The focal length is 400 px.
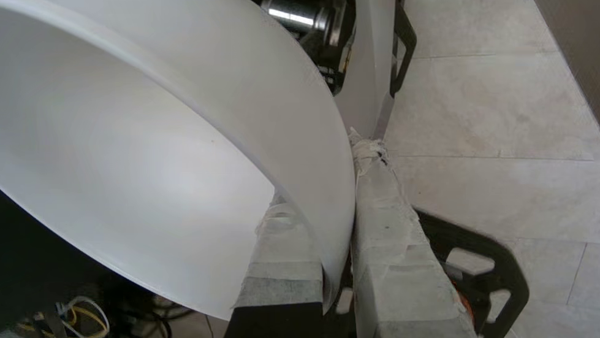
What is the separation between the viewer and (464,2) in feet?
3.257

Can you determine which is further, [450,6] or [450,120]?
[450,120]

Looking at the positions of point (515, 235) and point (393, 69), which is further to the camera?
point (515, 235)

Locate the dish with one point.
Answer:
(110, 151)

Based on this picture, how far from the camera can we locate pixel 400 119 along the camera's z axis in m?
1.246

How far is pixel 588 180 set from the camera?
116.6 centimetres

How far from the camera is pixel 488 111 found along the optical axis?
3.743 ft

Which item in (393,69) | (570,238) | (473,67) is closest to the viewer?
(393,69)

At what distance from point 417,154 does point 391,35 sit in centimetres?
52.8

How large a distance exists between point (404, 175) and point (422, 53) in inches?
17.12

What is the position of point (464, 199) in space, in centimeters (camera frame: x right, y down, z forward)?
(56.3, 10.3, 134.3)

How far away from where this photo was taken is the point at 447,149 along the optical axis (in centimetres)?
125.6

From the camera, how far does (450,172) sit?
51.13 inches

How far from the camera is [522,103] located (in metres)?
1.099

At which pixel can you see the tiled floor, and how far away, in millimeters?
(489, 181), 1271 millimeters

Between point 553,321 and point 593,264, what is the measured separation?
343 millimetres

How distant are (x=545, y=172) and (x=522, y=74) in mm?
337

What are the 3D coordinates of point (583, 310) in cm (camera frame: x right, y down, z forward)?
(105.9, 53.0, 144.7)

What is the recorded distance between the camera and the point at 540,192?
4.060 ft
